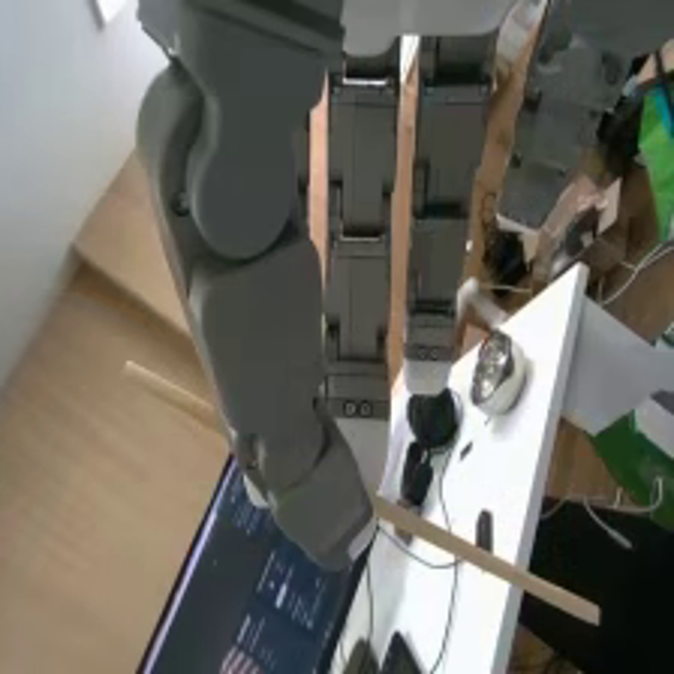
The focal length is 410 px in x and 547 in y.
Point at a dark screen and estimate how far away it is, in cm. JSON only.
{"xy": [260, 579], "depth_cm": 80.9}
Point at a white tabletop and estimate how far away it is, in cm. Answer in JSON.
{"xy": [528, 353], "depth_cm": 70.3}
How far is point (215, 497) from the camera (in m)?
0.848
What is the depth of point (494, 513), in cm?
60.4
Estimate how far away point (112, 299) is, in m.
2.596
